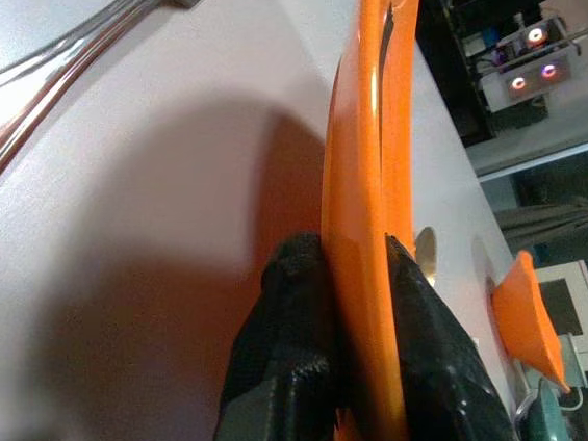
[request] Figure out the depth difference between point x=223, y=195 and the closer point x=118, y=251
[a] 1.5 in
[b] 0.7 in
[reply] [a]
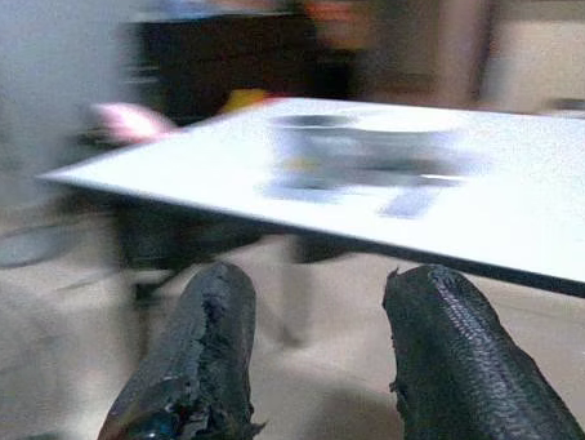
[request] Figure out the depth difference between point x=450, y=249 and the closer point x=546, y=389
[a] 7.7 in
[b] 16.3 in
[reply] [b]
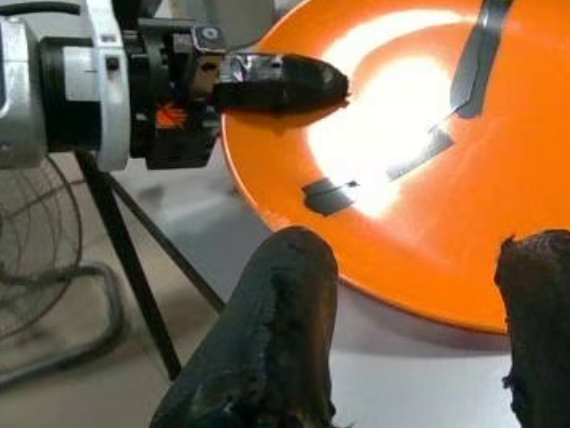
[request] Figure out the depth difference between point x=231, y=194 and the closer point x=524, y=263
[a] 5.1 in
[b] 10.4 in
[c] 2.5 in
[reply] [b]
